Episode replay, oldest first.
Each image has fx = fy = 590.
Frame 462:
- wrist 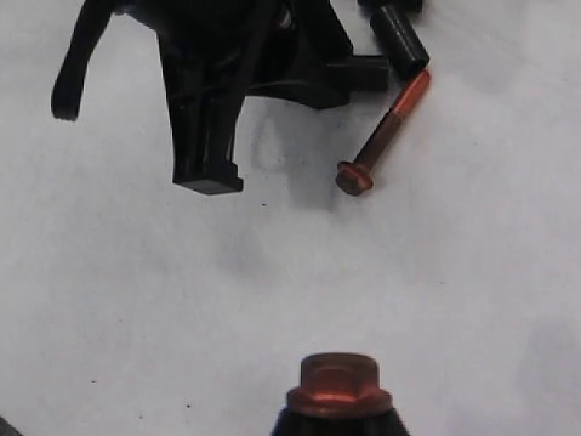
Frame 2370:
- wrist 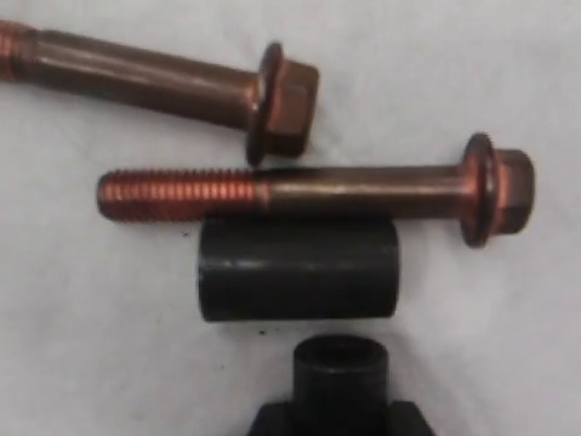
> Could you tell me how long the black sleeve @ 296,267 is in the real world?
3.5 centimetres
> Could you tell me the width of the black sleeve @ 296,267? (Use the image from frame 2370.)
1.8 centimetres
